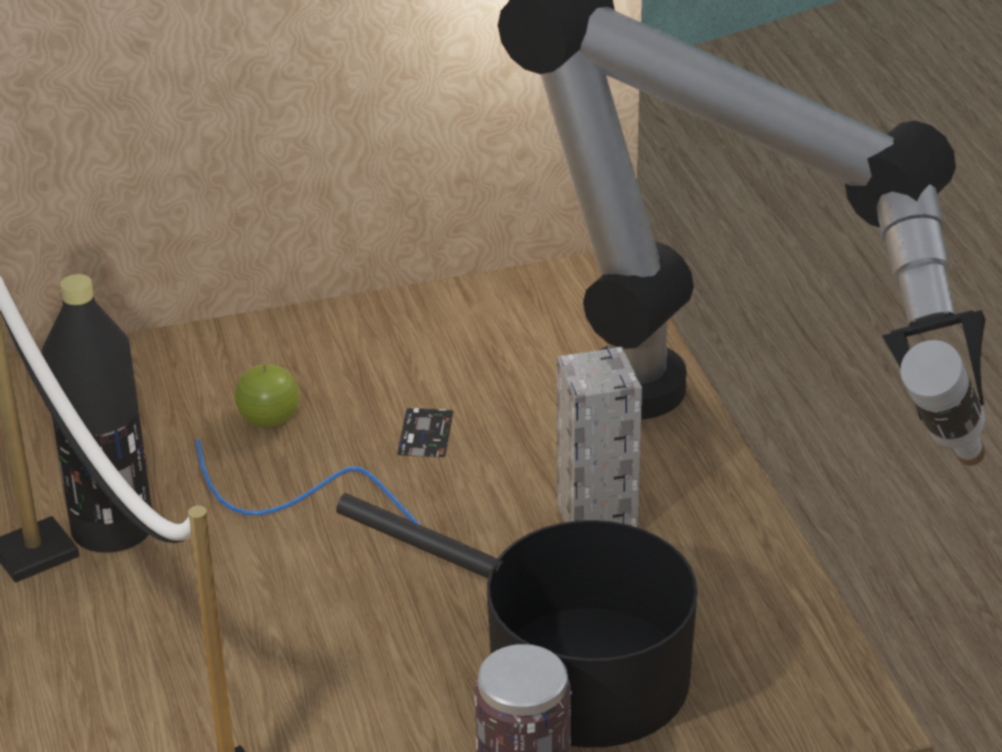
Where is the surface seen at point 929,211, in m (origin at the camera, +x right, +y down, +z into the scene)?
(0.455, -0.175, 2.407)

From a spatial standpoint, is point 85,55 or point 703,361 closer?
point 85,55

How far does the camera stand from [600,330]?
250.3 centimetres

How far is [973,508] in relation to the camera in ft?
12.515

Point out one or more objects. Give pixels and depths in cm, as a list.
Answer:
- bottle (945,399): 223.2 cm
- box (598,437): 229.4 cm

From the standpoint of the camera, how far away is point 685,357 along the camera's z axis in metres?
2.639

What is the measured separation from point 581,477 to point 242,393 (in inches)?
16.67

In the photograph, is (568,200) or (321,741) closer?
(321,741)

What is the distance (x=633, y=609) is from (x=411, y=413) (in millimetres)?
416

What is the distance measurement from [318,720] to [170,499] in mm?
381

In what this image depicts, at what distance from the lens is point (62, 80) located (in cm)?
248.4

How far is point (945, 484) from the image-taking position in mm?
3868

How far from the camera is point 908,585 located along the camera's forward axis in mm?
3662

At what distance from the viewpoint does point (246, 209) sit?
8.674 feet

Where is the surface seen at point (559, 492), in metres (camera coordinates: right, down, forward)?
(0.062, 0.123, 2.405)

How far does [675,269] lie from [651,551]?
40.3cm

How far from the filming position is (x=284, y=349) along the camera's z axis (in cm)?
266.4

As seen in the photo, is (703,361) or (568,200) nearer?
(568,200)
